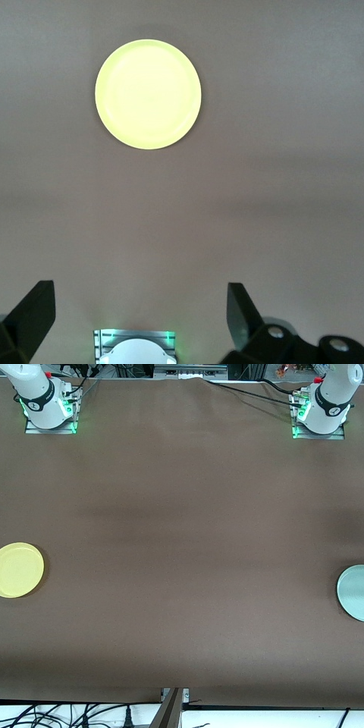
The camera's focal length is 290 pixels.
### Tell me the along-axis distance from the gripper's tips to the yellow plate seen at [148, 94]. Measure in cm.
38.1 centimetres

### What vertical jog, in the end effector's frame, puts the fingertips in line with the yellow plate seen at [148, 94], in cm?
up 17.4 centimetres

